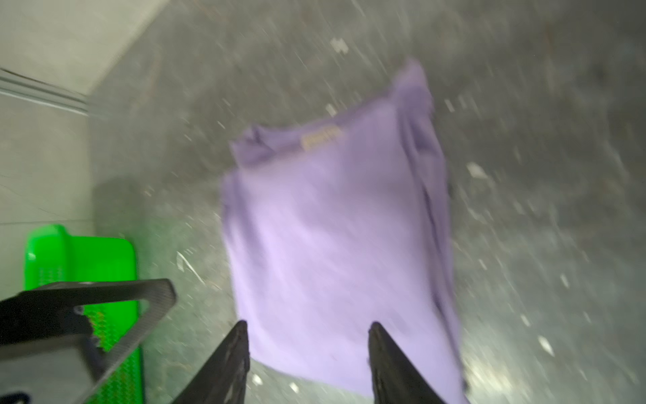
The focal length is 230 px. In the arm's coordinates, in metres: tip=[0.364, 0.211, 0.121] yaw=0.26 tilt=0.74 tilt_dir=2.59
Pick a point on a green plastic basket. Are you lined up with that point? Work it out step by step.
Green plastic basket: at (80, 251)
Spot straight below the gripper: (376, 272)
Offset right in the image ≈ -0.409 m
Offset up in the image ≈ -0.005 m (as if seen from straight overhead; perspective puts the point's pixel above the landing spot)
Image right, in the arm's axes = (cos(yaw), sin(yaw)) = (cos(0.26), sin(0.26)) = (0.966, 0.257)
Image up, in the arm's axes = (-sin(yaw), cos(yaw)) = (-0.257, 0.966)
Move = offset right × image right + offset up × image up = -0.409 × (0.966, 0.257) + (-0.005) × (-0.257, 0.966) = (-0.394, -0.110) m
New position = tip + move = (0.364, 0.211) + (-0.394, -0.110) = (-0.030, 0.101) m
Distance to move = √((-0.394)² + (-0.110)²) = 0.409 m
Lined up (within 0.02 m)? 0.409 ≥ 0.02, so no
